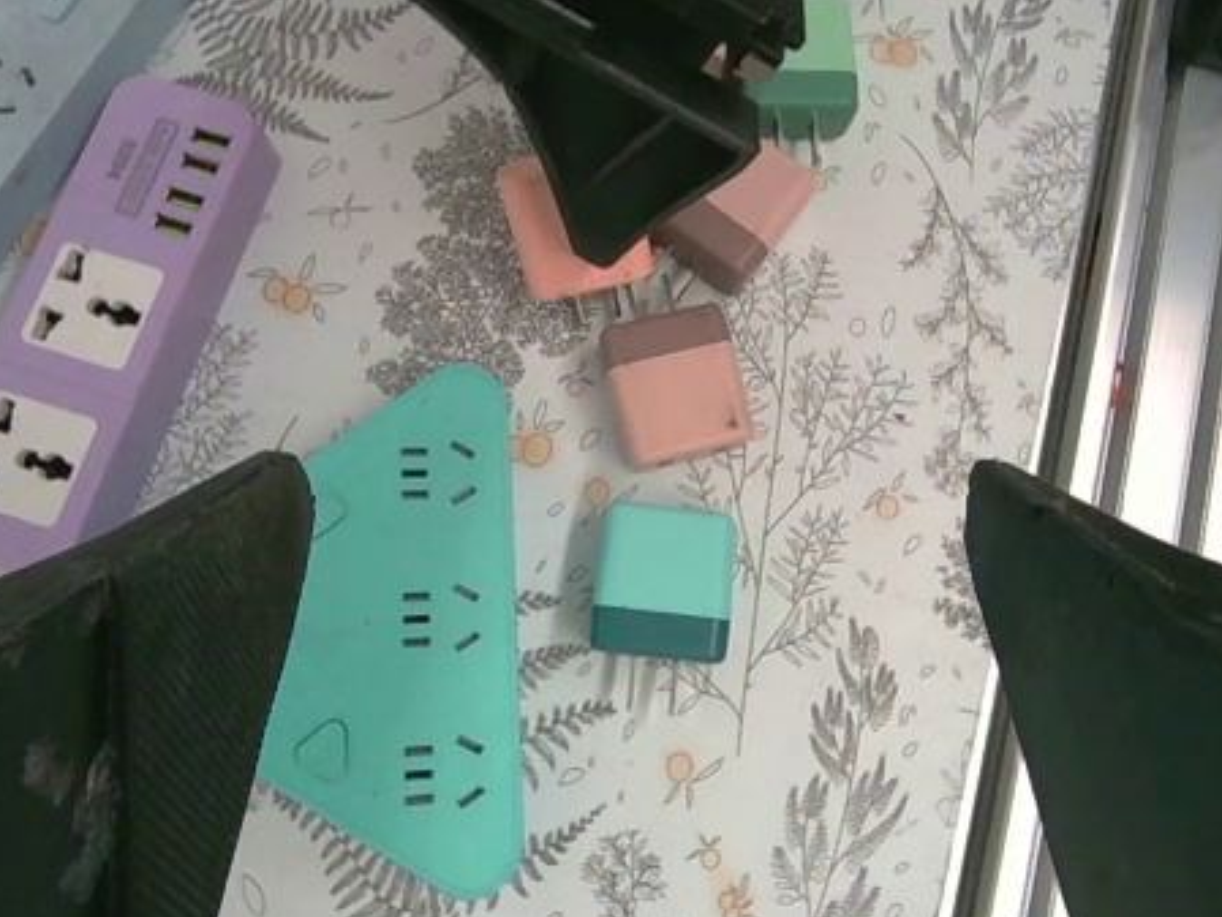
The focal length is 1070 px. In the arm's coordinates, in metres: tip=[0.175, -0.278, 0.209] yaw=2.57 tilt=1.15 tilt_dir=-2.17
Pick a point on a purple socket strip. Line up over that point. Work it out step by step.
Purple socket strip: pixel (63, 417)
Going straight down, the gripper lands at: (611, 572)
Gap right in the image: about -0.164 m
Gap up in the image: about 0.043 m
Image right, in the arm's axes = (cos(yaw), sin(yaw)) = (cos(2.57), sin(2.57)) = (-0.841, 0.541)
Image up, in the arm's axes = (-sin(yaw), cos(yaw)) = (-0.541, -0.841)
Move = gap right * image right + gap up * image up = -0.164 * (-0.841, 0.541) + 0.043 * (-0.541, -0.841) = (0.115, -0.125) m
Target = tip + move = (0.175, -0.278) + (0.115, -0.125) = (0.290, -0.403) m
Length of the move = sqrt(0.115^2 + (-0.125)^2) = 0.170 m
Lined up to begin with (within 0.02 m)? 0.170 >= 0.02, so no
